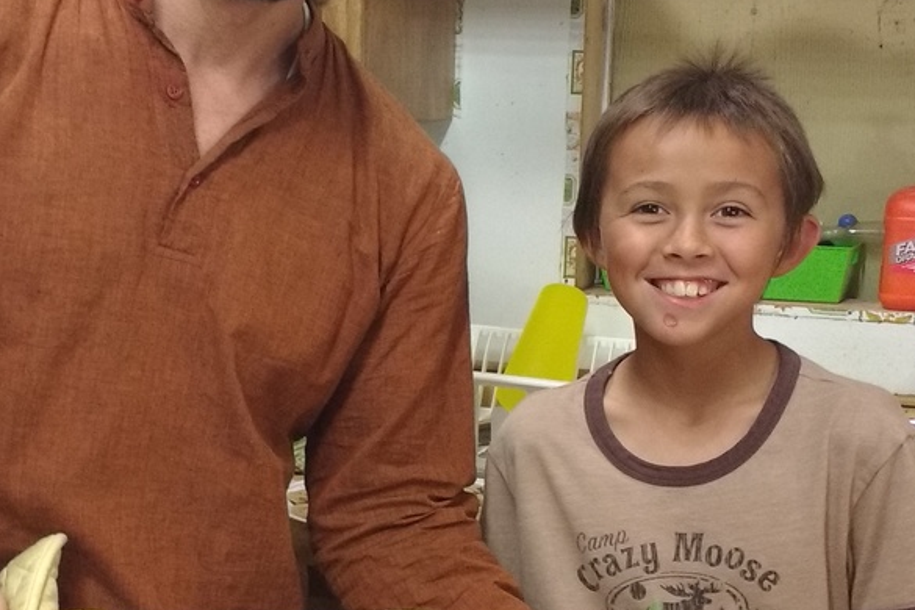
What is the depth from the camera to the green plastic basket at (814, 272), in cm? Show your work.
Edge pixels: (770, 281), (858, 281)
Physical size across the line of sight ~ 11.5 cm
Apparent size = 858 - 770 = 88 px
Focal length ~ 1590 px
Distance = focal length * physical size / apparent size = 1590 * 11.5 / 88 = 207.8 cm
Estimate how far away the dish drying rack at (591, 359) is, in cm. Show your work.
Edge pixels: (470, 342), (631, 342)
Physical size across the line of sight ~ 22.4 cm
Apparent size = 631 - 470 = 161 px
Distance = focal length * physical size / apparent size = 1590 * 22.4 / 161 = 221.2 cm
